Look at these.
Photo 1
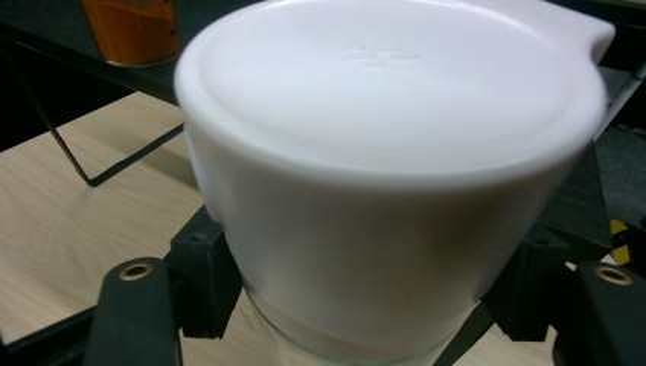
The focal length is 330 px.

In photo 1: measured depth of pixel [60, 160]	46.8 cm
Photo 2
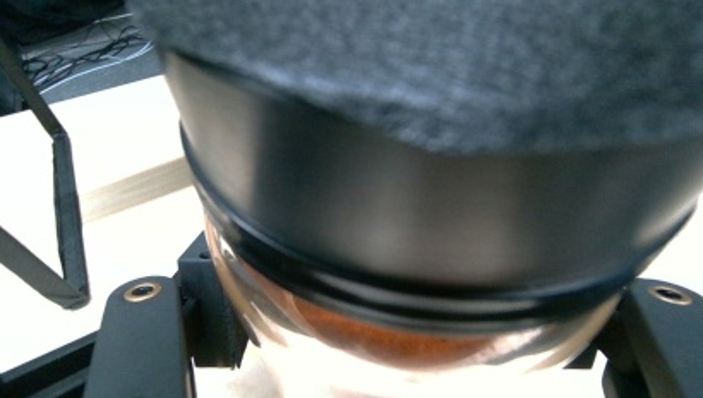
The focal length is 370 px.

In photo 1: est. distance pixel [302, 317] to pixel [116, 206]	42.7 cm
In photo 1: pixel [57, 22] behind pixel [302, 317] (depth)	20.4 cm
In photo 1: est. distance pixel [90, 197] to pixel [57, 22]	22.6 cm
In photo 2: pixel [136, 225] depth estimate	26.9 cm
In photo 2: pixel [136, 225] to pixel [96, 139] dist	12.5 cm
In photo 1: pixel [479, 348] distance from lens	32.1 cm
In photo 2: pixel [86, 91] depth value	158.1 cm
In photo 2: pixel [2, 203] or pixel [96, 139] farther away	pixel [96, 139]
